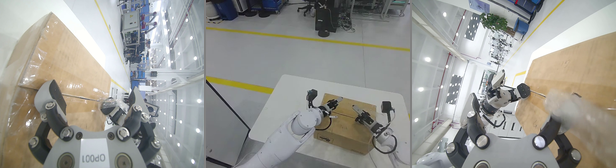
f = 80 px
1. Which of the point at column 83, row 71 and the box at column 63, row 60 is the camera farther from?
the point at column 83, row 71
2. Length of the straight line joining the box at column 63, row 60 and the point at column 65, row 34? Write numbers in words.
forty-three millimetres
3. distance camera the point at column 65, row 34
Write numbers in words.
one hundred twenty-three millimetres
